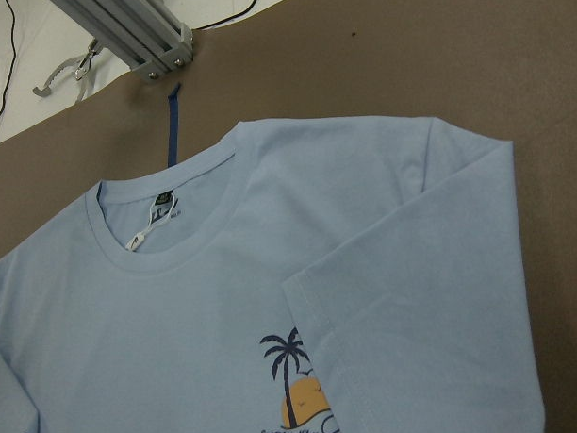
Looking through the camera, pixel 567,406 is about 20.8 centimetres away.
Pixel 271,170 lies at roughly 34.5 centimetres from the camera.
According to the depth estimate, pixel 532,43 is 28.5 centimetres from the camera.
